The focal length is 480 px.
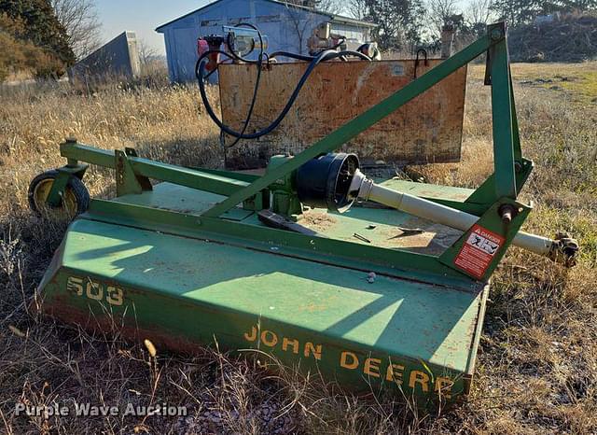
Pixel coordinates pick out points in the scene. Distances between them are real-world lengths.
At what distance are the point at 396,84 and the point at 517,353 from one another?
9.29 feet

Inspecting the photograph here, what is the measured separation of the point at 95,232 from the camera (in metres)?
2.61

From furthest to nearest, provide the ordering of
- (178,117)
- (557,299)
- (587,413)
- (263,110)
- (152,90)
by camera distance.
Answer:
(152,90), (178,117), (263,110), (557,299), (587,413)

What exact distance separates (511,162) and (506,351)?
869 mm

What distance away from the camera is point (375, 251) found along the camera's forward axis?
86.8 inches

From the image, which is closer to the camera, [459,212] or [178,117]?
[459,212]

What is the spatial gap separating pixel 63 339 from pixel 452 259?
1829mm

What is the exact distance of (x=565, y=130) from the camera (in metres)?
6.45

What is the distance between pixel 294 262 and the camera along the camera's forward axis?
2.26 m

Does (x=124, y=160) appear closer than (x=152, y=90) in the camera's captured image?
Yes

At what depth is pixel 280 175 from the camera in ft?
7.50

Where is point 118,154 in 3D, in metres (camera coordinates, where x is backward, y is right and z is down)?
(-2.96, -1.10, -0.39)

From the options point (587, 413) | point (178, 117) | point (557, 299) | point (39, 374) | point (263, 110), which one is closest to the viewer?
point (587, 413)

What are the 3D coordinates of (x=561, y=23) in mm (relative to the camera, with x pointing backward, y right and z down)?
(-30094, 16334, -12040)

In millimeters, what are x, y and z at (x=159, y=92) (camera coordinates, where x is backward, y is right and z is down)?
(-8727, -2515, -2246)

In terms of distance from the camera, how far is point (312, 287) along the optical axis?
205cm

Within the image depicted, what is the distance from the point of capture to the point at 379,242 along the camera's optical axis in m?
2.54

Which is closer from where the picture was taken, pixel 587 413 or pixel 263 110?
pixel 587 413

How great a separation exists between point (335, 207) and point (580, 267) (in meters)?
1.42

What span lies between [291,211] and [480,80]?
49.8ft

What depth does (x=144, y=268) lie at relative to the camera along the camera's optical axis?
2211mm

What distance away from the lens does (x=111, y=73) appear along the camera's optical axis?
1566cm

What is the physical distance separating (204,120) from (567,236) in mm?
5860
